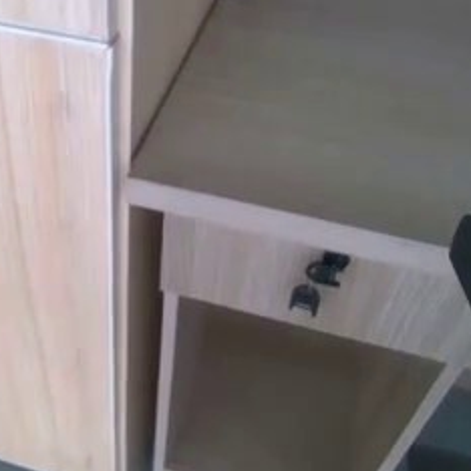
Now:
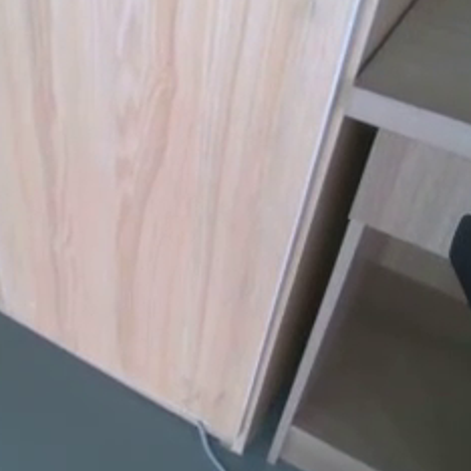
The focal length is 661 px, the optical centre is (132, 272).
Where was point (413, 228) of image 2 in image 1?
[221, 293]
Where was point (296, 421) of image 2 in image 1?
[169, 466]
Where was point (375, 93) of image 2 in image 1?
[149, 181]
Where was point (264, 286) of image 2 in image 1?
[98, 360]
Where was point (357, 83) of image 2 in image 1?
[131, 171]
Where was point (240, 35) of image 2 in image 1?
[4, 137]
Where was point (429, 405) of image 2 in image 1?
[291, 417]
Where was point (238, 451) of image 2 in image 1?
out of view
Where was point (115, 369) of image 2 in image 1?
out of view
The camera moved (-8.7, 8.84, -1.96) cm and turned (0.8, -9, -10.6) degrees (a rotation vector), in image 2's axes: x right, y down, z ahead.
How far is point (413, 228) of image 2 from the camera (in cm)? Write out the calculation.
Same point in image 1: (221, 293)
Lens distortion: small
Corrected for the turn = (221, 293) rotated by (-0.8, 9, 10.6) degrees = (323, 329)
Shift in y = 329 - 228 = 101 px
Pixels from centre = 329 - 272 = 57 px
Depth = (focal length * move down - pixels from centre * move ahead) / shift = (661 * 8.84 - 57 * (-1.96)) / 101 = (5843.24 - (-111.72)) / 101 = 5954.96 / 101 = 59.0 cm
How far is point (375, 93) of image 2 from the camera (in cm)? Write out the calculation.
Same point in image 1: (149, 181)
Lens distortion: small
Corrected for the turn = (149, 181) rotated by (-0.8, 9, 10.6) degrees = (269, 203)
Shift in y = 203 - 93 = 110 px
Pixels from centre = 203 - 272 = -69 px
Depth = (focal length * move down - pixels from centre * move ahead) / shift = (661 * 8.84 - (-69) * (-1.96)) / 110 = (5843.24 - 135.24) / 110 = 5708 / 110 = 51.9 cm
